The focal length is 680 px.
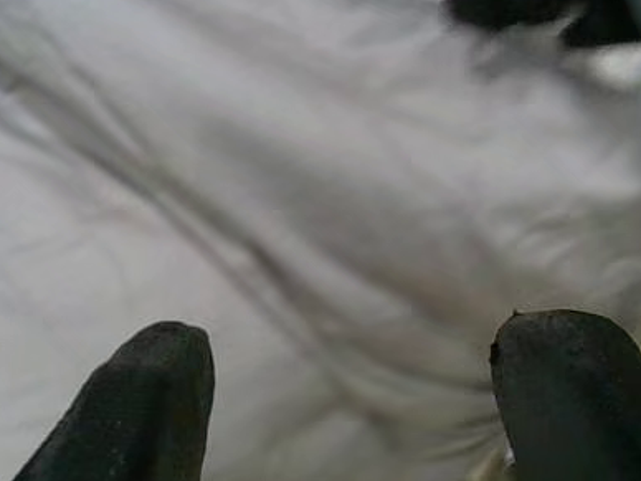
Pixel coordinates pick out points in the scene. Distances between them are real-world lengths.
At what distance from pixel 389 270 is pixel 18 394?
0.154m

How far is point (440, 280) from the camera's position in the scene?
0.291 meters

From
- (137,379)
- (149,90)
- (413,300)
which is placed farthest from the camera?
(413,300)

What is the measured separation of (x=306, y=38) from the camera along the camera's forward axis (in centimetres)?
32.1

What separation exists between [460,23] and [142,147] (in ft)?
0.514

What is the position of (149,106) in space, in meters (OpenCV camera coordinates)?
(-0.063, -0.049, 0.249)

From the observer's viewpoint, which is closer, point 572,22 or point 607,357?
point 607,357

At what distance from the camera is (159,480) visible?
6.7cm

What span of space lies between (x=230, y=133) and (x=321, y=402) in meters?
0.127

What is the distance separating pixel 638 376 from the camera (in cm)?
7.3

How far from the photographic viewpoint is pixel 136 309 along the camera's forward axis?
0.833 ft

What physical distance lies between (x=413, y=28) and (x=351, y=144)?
0.092 meters

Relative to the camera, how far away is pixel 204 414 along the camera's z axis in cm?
9.6

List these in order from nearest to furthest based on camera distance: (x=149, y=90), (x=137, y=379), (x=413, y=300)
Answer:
(x=137, y=379) < (x=149, y=90) < (x=413, y=300)

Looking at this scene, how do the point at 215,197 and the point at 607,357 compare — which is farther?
the point at 215,197

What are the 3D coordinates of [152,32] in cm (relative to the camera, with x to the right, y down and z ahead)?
(-6.1, -7.6, 24.7)

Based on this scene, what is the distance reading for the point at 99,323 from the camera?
250 mm

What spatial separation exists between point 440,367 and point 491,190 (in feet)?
0.308

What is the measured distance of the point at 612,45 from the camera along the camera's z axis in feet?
0.876

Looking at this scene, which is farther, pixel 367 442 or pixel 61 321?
pixel 367 442

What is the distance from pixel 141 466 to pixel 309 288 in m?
0.212

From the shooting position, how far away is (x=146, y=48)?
0.803 ft

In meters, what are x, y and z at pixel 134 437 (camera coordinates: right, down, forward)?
(-0.019, 0.020, 0.067)
